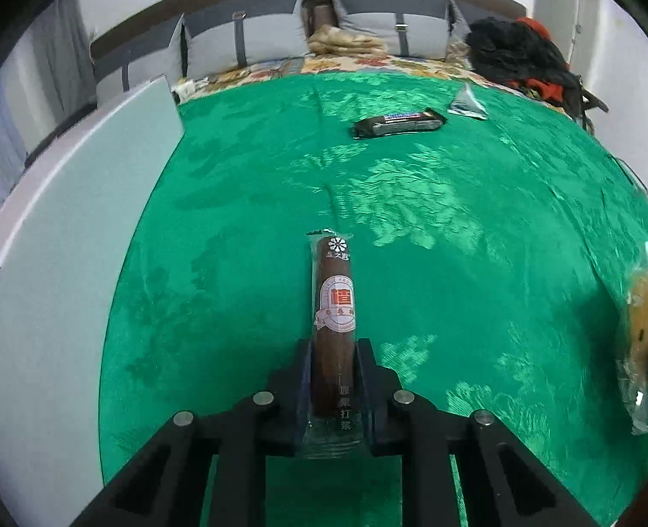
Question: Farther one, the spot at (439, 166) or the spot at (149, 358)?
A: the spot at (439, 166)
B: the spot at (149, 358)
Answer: A

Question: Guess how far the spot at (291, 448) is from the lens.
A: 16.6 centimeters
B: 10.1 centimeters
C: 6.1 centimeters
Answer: C

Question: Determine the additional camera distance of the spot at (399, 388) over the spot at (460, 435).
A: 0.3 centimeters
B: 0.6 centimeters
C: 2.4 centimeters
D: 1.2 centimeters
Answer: C

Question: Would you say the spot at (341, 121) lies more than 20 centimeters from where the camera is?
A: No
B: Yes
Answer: B

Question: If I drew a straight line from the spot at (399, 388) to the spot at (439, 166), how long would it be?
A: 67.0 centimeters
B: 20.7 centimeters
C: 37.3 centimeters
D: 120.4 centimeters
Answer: B

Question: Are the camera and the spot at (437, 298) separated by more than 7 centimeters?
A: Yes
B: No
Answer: A

